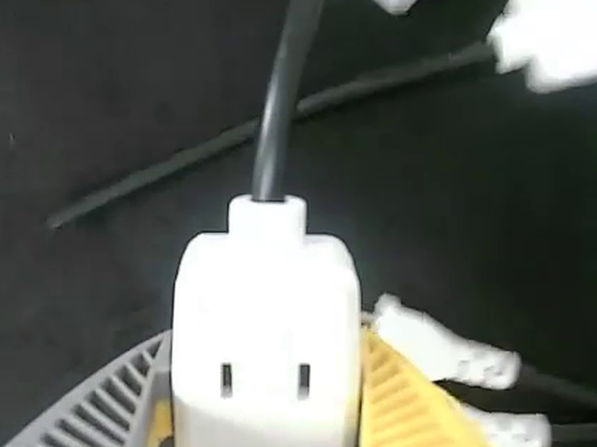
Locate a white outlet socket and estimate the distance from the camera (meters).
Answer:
[264,416], 0.111 meters

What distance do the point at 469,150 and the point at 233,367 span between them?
0.335ft

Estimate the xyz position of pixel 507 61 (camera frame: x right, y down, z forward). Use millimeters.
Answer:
(52, -40, 170)

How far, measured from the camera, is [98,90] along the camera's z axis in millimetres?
186

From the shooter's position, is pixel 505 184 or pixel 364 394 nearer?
pixel 364 394

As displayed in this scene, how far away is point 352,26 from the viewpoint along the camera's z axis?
0.600 feet

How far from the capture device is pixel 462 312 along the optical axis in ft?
0.597

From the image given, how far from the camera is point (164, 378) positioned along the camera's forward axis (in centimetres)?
11.2

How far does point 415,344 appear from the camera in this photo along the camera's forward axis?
175mm

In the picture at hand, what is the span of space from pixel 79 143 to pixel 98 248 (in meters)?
0.032

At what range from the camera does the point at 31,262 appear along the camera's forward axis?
187 millimetres

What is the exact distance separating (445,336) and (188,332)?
3.51 inches

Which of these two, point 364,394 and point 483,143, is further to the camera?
point 483,143

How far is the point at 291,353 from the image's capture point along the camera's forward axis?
110 millimetres

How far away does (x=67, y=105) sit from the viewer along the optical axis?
18.6cm

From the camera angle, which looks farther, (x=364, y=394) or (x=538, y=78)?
(x=538, y=78)

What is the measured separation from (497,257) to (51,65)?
0.455ft

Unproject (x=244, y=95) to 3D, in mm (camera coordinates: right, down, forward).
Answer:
(-15, -37, 184)
